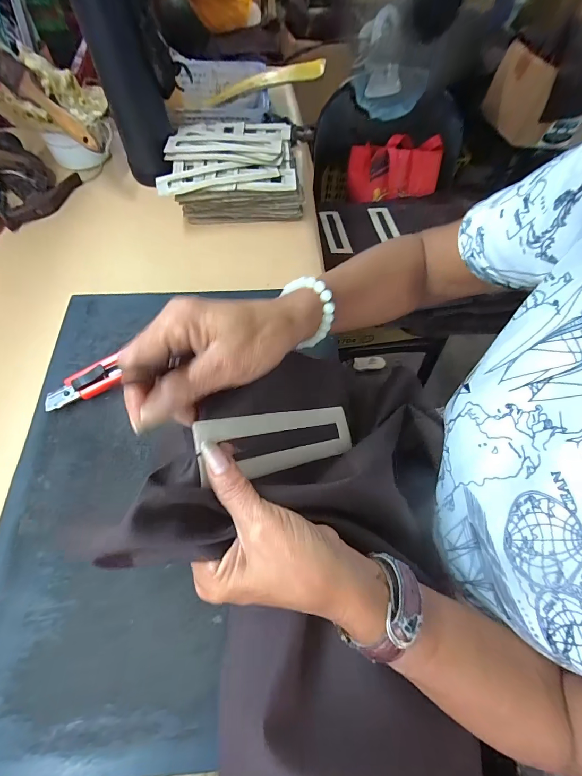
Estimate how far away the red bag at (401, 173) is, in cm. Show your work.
Endpoints: (347, 173), (442, 161)
Physical span ≈ 24.1 cm
Span in the image = sqrt((442 - 347)^2 + (173 - 161)^2) = 96 px
Focal length ≈ 340 px
Depth = focal length * physical span / span in the image = 340 * 24.1 / 96 = 85.4 cm
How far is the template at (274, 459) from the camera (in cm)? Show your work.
Endpoints: (196, 454), (349, 432)
Physical span ≈ 11.4 cm
Span in the image = sqrt((349 - 196)^2 + (454 - 432)^2) = 155 px
Depth = focal length * physical span / span in the image = 340 * 11.4 / 155 = 25.0 cm
